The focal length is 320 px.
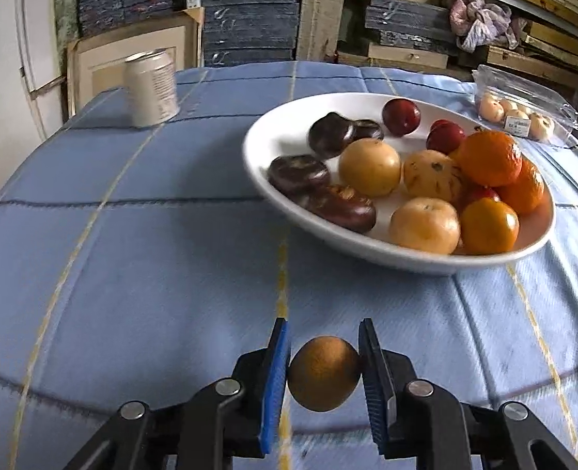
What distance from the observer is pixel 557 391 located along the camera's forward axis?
11.6 cm

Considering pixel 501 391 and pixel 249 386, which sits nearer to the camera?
pixel 249 386

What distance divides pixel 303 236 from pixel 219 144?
15.1 centimetres

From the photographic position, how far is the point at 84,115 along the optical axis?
15.25 inches

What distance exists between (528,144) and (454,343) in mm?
363

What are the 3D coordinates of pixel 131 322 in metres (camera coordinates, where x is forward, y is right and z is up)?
(0.161, -0.091, -0.048)

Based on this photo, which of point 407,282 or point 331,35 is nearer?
point 407,282

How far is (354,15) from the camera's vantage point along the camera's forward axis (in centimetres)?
111.7

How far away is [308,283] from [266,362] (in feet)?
0.300

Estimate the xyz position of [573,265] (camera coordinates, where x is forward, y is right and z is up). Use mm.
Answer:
(181, 230, -23)

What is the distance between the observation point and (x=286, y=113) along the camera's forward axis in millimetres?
284

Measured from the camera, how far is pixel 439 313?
162mm

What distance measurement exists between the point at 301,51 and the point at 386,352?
1323mm

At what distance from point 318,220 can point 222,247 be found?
7.2 cm

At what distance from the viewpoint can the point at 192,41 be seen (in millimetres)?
1015

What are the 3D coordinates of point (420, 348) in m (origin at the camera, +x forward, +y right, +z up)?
(0.147, 0.067, -0.059)

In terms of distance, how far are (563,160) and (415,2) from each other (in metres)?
1.042

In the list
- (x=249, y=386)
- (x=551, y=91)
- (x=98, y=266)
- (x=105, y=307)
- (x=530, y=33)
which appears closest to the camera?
(x=249, y=386)

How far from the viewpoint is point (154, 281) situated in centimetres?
18.2

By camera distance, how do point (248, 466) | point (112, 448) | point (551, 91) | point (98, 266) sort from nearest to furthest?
point (112, 448), point (248, 466), point (98, 266), point (551, 91)

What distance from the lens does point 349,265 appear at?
0.189 m

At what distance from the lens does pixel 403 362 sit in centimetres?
8.8
